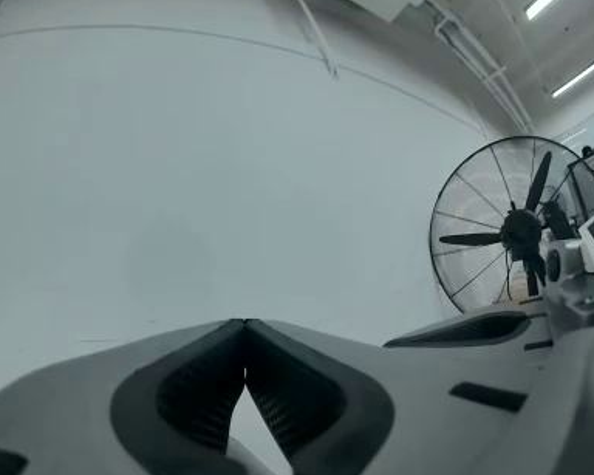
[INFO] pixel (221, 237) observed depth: 0.604m
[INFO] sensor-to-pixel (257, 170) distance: 0.710m
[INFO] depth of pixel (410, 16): 1.895m
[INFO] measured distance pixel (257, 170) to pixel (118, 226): 0.442m
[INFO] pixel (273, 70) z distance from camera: 0.883m
